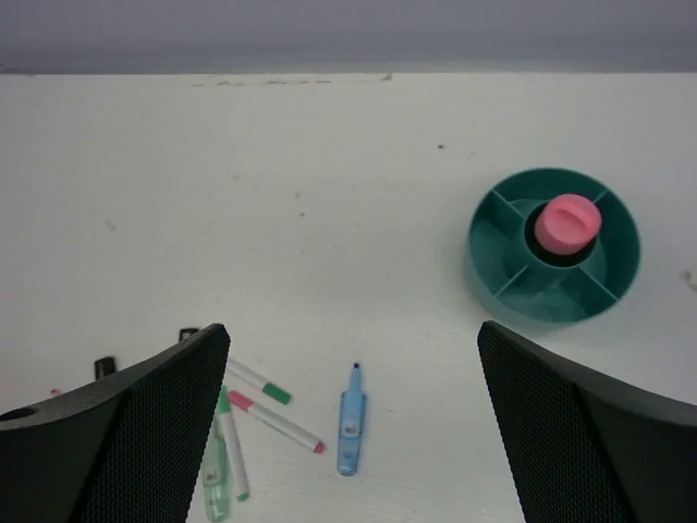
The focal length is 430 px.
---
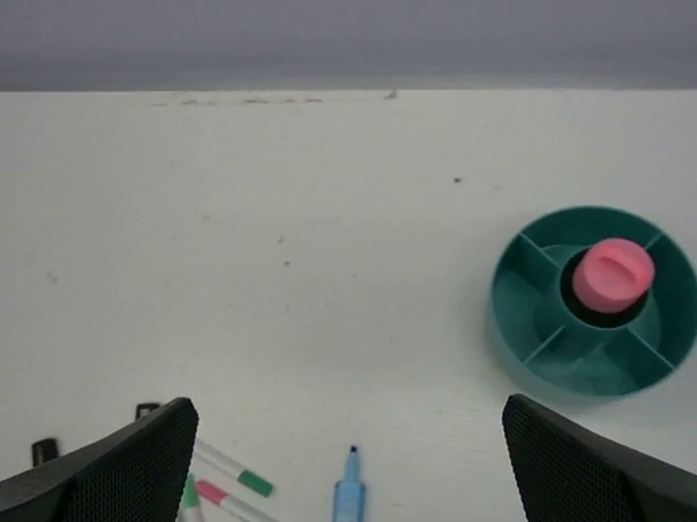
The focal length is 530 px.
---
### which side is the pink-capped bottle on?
right

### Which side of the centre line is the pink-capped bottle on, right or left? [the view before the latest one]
right

